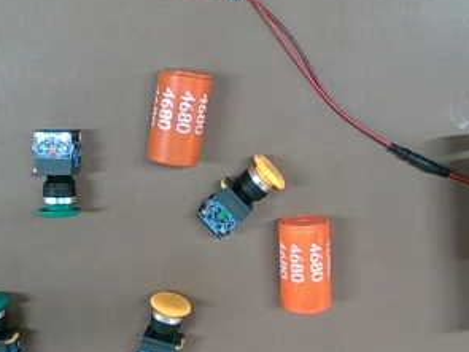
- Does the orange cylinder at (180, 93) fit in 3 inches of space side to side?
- yes
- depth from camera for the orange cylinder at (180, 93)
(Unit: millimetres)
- 519 millimetres
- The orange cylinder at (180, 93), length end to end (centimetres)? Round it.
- 8 centimetres
